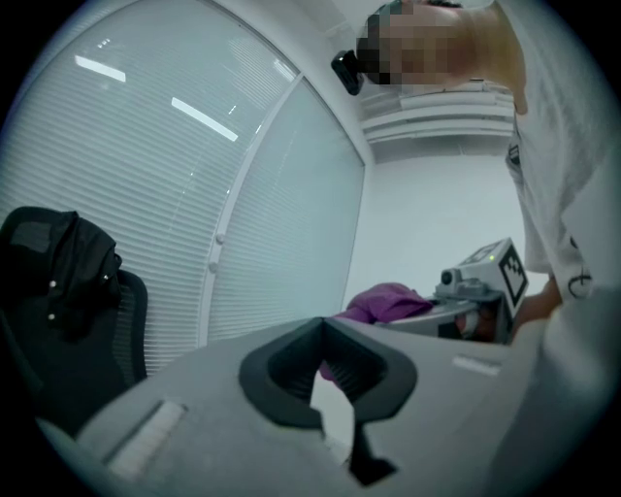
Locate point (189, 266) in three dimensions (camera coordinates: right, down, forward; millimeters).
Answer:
(-462, 67, 433)

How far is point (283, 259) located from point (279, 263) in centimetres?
3.1

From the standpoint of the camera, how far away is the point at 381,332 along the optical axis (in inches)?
3.07

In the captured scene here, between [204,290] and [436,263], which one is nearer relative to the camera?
[204,290]

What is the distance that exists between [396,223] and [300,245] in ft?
3.380

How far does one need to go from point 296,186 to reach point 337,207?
1.429 feet

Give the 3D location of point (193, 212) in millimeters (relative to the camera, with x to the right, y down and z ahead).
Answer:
(-442, -129, 427)

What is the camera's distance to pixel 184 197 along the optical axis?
1.295 feet

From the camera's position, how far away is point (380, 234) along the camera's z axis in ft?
4.541

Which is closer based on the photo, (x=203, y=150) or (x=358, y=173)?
(x=203, y=150)

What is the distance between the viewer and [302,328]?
93mm

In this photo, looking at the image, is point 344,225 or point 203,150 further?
point 344,225

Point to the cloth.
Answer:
[383, 299]

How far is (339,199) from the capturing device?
1.141m

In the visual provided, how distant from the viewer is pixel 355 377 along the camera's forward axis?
6.8 centimetres

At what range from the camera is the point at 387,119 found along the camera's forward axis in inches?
47.67

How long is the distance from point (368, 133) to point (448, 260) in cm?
165.2

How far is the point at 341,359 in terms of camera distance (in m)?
0.082
